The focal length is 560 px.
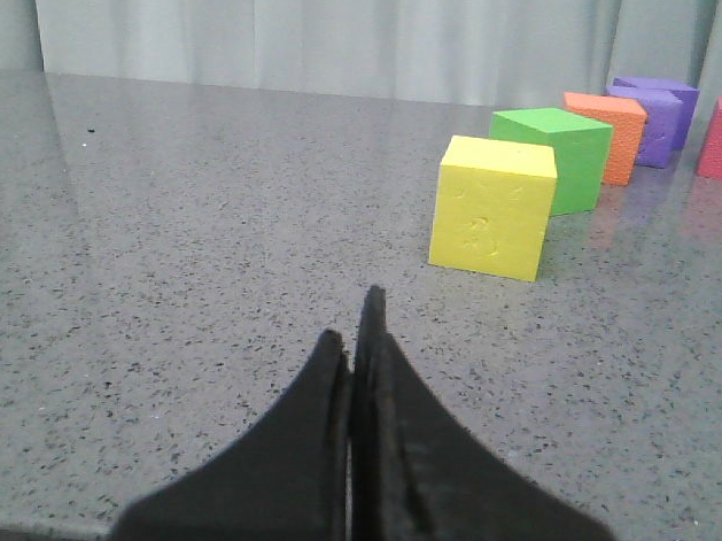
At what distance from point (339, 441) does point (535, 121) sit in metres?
0.349

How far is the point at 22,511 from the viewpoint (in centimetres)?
17.3

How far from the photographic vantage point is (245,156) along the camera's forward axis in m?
0.485

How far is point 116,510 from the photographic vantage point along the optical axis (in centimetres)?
17.5

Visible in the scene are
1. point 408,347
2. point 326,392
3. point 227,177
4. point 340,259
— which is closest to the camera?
point 326,392

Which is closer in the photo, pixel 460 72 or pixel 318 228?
pixel 318 228

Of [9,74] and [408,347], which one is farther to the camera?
[9,74]

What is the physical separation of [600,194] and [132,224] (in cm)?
34.4

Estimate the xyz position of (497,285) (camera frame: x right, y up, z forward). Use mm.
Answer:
(74, -8, 307)

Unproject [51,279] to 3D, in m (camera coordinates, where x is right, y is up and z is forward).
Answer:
(-0.158, -0.004, 0.291)

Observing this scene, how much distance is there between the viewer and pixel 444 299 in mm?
291

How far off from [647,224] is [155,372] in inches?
13.18

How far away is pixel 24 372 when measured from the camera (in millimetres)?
228

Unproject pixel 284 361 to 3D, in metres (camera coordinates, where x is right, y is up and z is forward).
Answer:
(-0.033, -0.038, 0.241)

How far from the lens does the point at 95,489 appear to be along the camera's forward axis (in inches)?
7.13

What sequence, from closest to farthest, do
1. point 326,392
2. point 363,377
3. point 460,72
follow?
point 326,392 < point 363,377 < point 460,72

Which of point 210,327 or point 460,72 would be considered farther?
point 460,72

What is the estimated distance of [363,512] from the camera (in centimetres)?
9.1

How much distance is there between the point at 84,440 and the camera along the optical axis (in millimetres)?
198

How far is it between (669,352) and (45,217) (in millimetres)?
360

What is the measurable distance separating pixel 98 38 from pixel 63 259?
0.546 m

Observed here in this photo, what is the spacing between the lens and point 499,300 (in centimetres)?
29.4

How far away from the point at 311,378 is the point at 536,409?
0.491 ft
